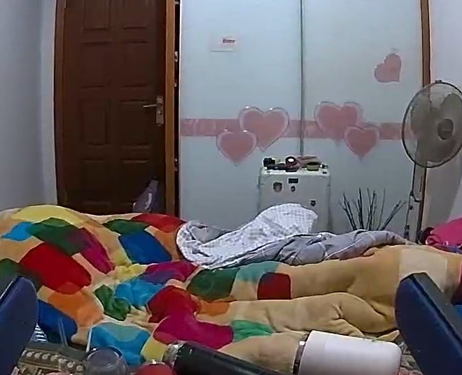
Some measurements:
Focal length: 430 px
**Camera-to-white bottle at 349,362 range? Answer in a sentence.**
It's roughly 0.518 m from the lens.

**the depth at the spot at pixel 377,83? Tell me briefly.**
Somewhere near 2.390 m.

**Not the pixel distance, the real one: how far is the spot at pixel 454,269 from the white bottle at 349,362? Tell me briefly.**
Approximately 0.536 m.

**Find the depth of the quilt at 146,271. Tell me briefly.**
Somewhere near 1.163 m.

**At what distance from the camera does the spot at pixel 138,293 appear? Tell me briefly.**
Maybe 1.045 m.

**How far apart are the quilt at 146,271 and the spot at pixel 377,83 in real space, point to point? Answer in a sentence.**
I'd say 1.849 m.

